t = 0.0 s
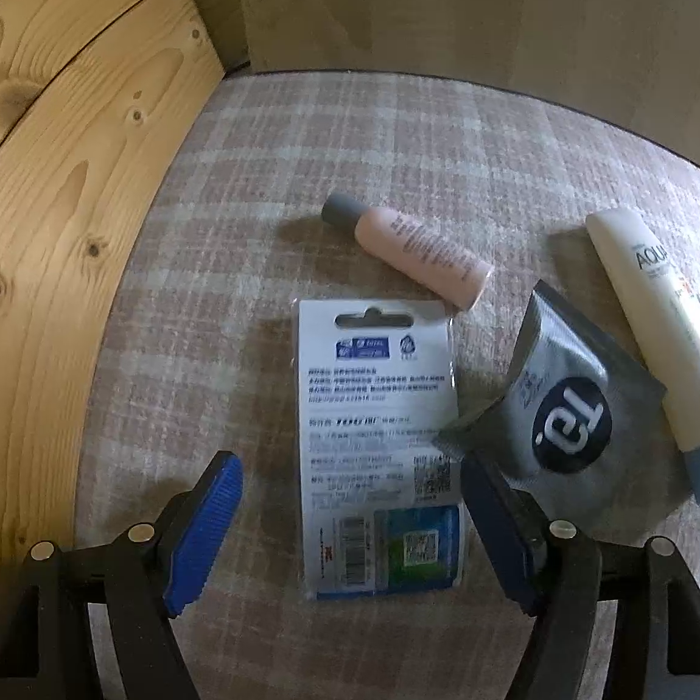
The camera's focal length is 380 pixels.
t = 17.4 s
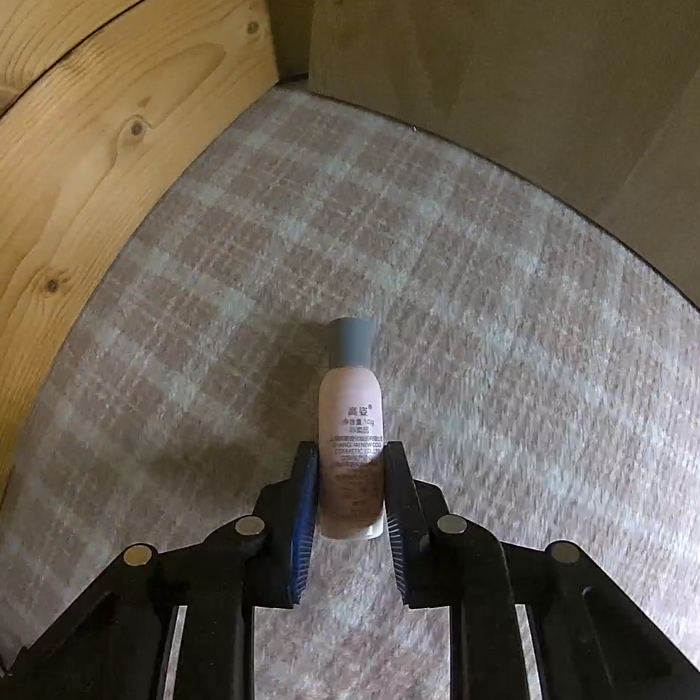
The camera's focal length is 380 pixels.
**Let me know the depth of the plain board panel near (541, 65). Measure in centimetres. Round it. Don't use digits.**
Ten centimetres.

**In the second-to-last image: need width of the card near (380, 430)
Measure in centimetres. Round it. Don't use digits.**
Four centimetres.

